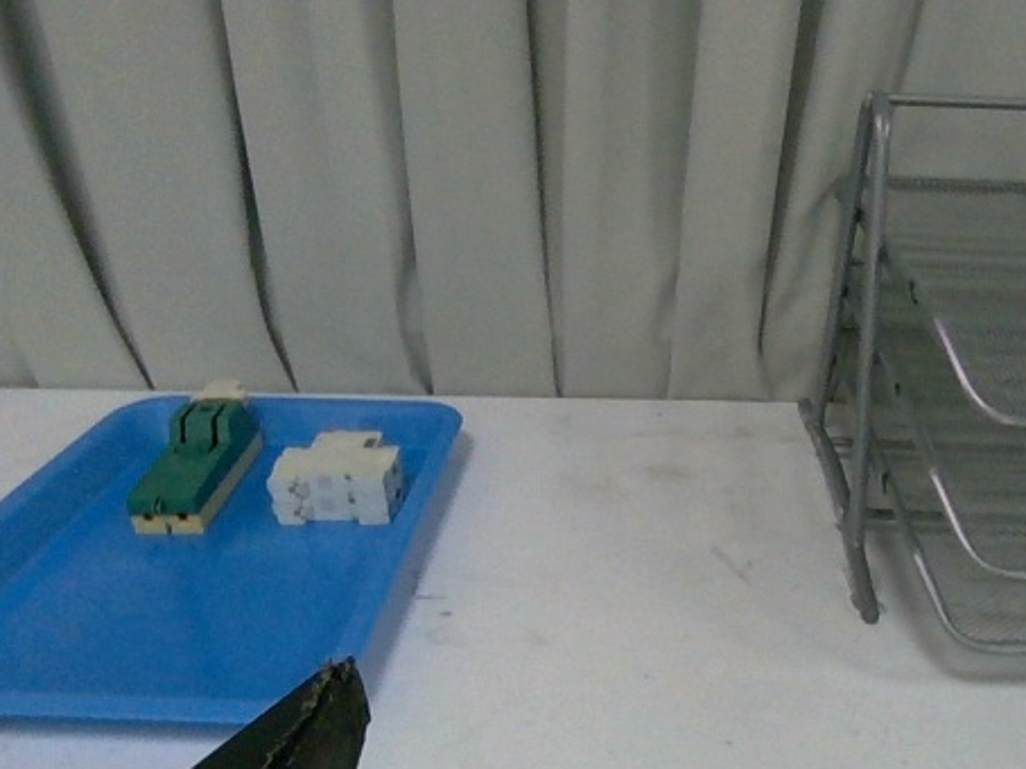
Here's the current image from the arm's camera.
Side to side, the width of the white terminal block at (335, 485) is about 8.2 cm.
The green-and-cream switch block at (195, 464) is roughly 5.3 cm across.
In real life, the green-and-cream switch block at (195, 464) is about 11.1 cm long.
